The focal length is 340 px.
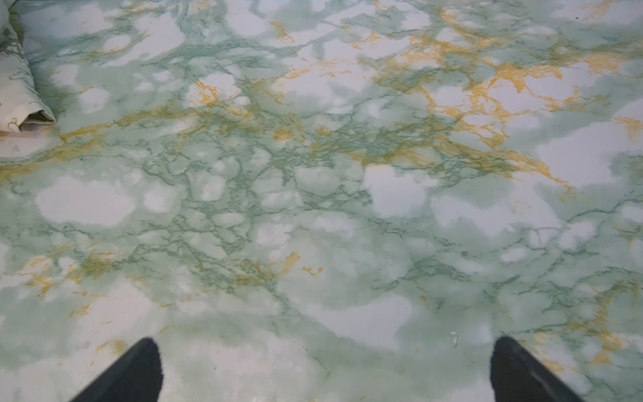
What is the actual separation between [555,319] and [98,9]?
0.515m

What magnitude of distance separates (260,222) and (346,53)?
0.575 feet

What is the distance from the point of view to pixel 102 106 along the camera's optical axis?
1.030ft

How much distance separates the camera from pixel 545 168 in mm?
252

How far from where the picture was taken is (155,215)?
10.32 inches

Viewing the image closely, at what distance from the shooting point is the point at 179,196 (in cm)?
26.8

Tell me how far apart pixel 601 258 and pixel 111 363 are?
10.51 inches

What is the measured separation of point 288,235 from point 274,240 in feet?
0.033

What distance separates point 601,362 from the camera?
0.201m

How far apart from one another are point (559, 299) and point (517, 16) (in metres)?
0.256

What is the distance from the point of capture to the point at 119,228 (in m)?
0.260

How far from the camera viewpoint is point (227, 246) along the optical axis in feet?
0.811

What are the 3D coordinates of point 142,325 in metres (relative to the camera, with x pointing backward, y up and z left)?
(-0.231, -0.073, 0.115)

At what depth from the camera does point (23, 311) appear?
0.241 metres

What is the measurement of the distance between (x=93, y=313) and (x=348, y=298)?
169 mm

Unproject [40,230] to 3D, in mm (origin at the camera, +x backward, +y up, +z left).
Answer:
(-265, -20, 213)

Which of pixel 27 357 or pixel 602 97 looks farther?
pixel 602 97

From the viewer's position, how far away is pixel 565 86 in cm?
28.1

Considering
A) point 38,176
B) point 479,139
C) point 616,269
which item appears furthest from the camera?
point 38,176

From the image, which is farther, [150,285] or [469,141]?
[469,141]

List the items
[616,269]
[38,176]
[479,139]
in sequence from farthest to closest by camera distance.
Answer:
1. [38,176]
2. [479,139]
3. [616,269]

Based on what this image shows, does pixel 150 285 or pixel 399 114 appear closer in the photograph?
pixel 150 285

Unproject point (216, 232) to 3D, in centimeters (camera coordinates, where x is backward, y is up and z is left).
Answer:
(-25.3, -2.0, 7.5)
